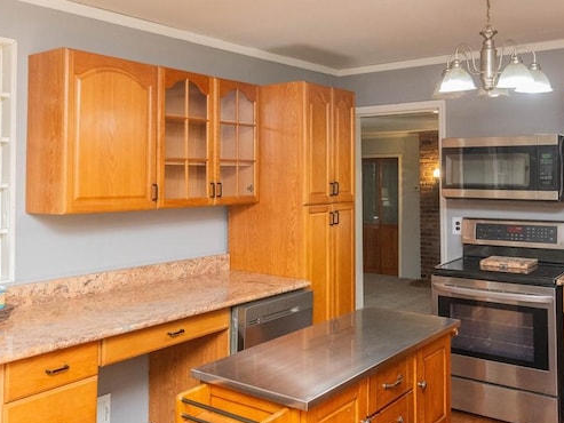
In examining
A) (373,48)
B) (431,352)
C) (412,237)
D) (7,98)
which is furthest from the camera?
(412,237)

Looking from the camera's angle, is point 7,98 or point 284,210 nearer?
point 7,98

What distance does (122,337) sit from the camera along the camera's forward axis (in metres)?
2.33

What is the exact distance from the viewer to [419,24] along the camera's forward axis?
3.11 m

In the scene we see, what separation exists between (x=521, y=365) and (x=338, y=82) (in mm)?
2566

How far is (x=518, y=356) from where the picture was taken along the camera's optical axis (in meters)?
3.13

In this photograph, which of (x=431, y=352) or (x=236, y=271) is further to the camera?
(x=236, y=271)

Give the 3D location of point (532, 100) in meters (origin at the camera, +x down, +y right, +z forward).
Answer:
(-0.75, 1.69, 3.59)

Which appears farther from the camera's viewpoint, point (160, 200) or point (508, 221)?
point (508, 221)

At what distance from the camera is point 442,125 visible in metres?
3.98

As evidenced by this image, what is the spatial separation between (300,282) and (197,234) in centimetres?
73

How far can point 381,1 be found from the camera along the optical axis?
2726mm

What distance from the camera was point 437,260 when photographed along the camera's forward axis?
25.9ft

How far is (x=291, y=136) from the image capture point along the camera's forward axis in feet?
11.0

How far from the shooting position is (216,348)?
286 cm

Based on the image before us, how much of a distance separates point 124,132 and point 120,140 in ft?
0.15

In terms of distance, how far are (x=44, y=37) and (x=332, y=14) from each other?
4.83ft

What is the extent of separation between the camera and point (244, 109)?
11.2 ft

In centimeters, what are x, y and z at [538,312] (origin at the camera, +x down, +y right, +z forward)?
(58, 146, 302)

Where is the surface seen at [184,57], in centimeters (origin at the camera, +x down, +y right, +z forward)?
(-94, -59, 336)

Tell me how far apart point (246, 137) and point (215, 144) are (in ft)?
1.17

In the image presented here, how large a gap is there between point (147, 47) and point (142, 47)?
0.03 metres

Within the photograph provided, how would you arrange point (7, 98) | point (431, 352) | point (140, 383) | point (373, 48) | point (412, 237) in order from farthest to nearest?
point (412, 237) > point (373, 48) > point (140, 383) > point (7, 98) > point (431, 352)
